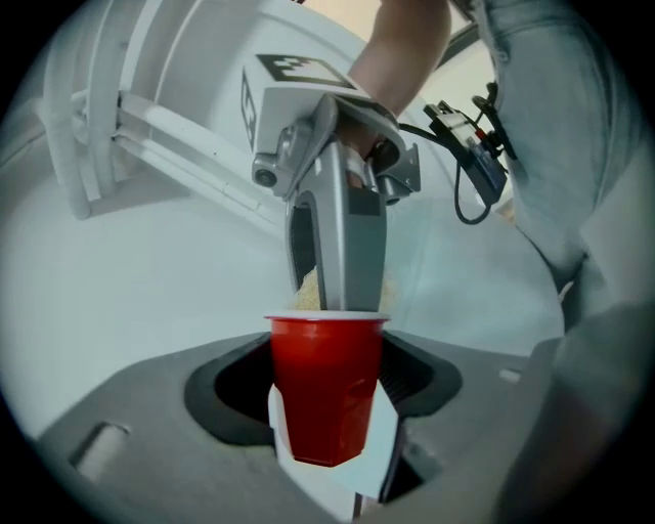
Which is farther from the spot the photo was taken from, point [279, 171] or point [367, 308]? point [279, 171]
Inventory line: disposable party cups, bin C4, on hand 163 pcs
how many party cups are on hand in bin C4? 163 pcs
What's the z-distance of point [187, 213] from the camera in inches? 28.3 in
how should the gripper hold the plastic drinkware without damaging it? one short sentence Grip it gently and keep it upright so the thin wall doesn't buckle and nothing spills.
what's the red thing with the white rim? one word Cup
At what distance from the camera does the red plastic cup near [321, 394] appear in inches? 2.2 in
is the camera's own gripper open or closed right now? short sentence It's partly open, with its jaws on either side of the cup.
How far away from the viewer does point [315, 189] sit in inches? 3.0 in
